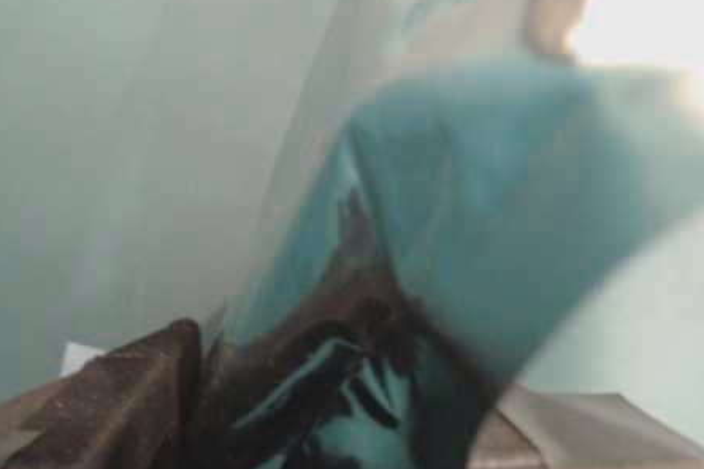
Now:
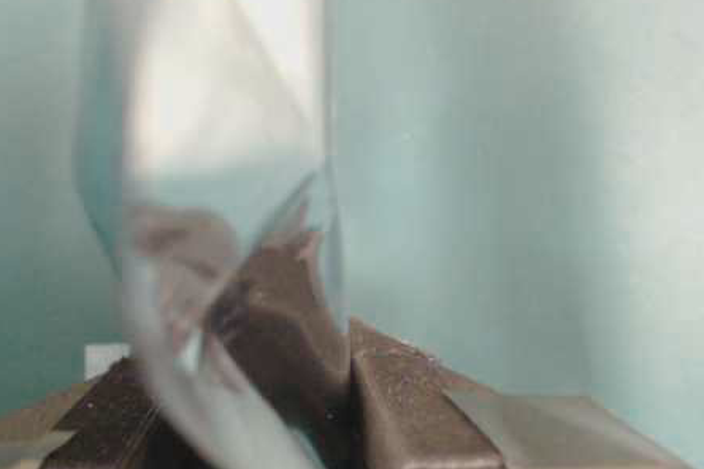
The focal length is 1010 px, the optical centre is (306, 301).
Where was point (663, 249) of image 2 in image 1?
[619, 353]
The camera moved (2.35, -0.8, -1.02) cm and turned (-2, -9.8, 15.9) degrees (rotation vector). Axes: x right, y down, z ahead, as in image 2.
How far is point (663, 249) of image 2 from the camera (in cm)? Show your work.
In image 1: (619, 353)
Lens distortion: small
Without the rotation = (619, 353) rotated by (2, 9.8, -15.9) degrees = (816, 201)
Disparity in x = 816 - 663 = 153 px
Pixels from centre = 816 - 306 = 510 px
Depth = (focal length * move right - pixels from centre * move ahead) / disparity = (1010 * 2.35 - 510 * (-1.02)) / 153 = (2373.5 - (-520.2)) / 153 = 2893.7 / 153 = 18.9 cm
